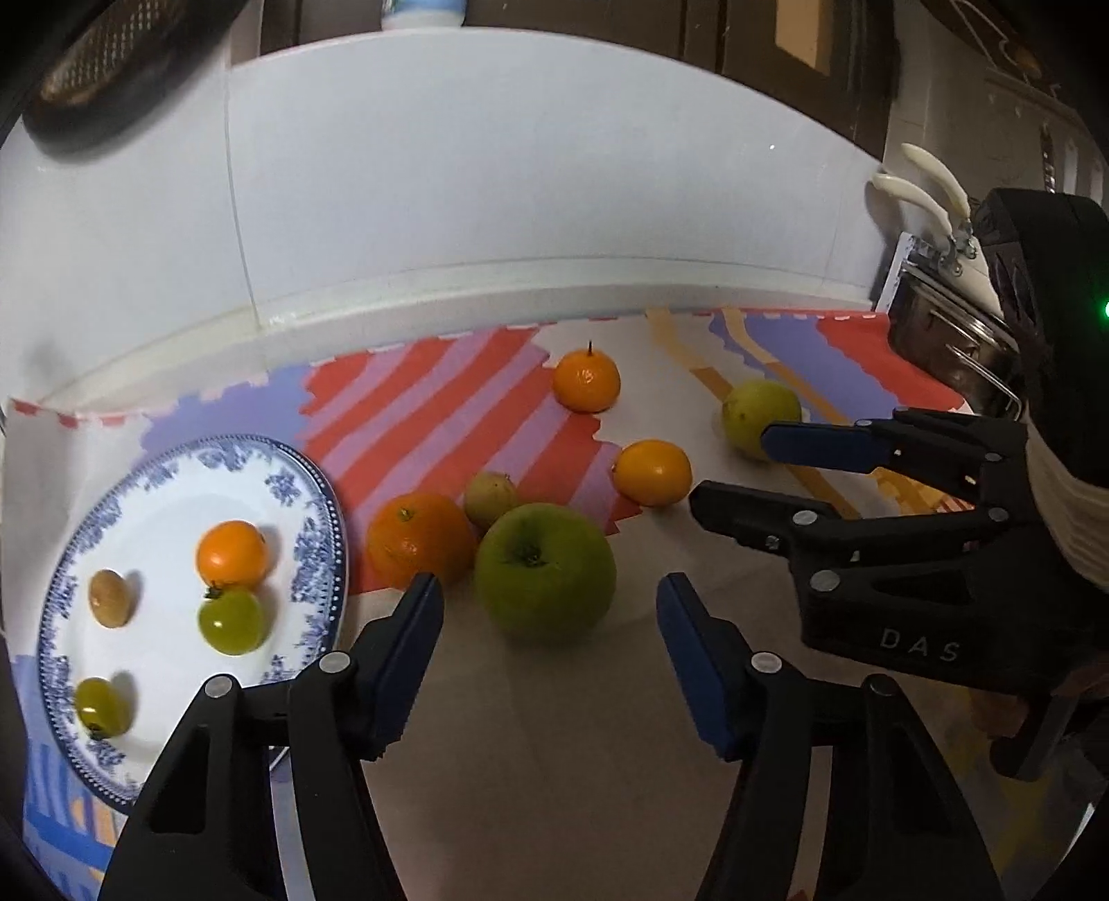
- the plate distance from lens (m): 0.180
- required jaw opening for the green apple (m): 0.048
